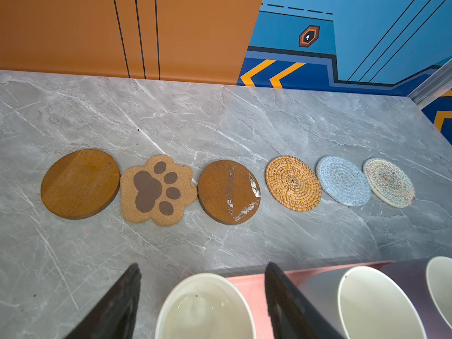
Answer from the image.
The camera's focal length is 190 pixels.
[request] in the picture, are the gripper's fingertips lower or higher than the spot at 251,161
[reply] In the picture, the gripper's fingertips appear lower than the spot at 251,161.
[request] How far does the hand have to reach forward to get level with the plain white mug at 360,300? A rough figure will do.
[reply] Around 7 centimetres to go.
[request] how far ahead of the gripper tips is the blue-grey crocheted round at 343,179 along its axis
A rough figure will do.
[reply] Approx. 26 centimetres.
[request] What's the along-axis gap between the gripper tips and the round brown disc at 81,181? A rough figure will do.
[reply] That'd be 19 centimetres.
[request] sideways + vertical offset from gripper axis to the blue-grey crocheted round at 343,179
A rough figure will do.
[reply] The gripper should go 28 centimetres right and 10 centimetres down.
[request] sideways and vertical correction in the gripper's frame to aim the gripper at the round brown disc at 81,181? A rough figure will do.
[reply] Aligning the claw with the round brown disc at 81,181 in the end effector's frame takes 19 centimetres left and 6 centimetres down.
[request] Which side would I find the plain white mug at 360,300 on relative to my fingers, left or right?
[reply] Right, no doubt.
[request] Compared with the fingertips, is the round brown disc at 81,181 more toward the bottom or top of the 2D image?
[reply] The round brown disc at 81,181 is closer to the top edge than the fingertips.
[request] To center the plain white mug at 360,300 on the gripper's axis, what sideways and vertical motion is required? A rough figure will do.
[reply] Aligning the claw with the plain white mug at 360,300 in the gripper frame takes 19 centimetres right and 14 centimetres down.
